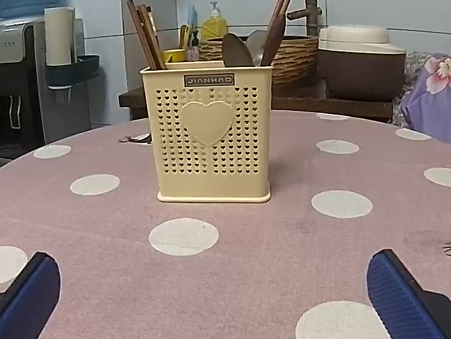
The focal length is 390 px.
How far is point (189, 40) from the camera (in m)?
1.44
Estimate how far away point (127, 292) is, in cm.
29.2
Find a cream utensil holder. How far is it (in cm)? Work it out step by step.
Position in the image: (212, 141)
Edges: (206, 62), (206, 201)
Apparent span = 201 - 62 = 139 px
True span ≈ 16.0 cm
Depth = focal length * true span / apparent span = 390 * 16.0 / 139 = 44.9 cm
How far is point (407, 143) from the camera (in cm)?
59.9
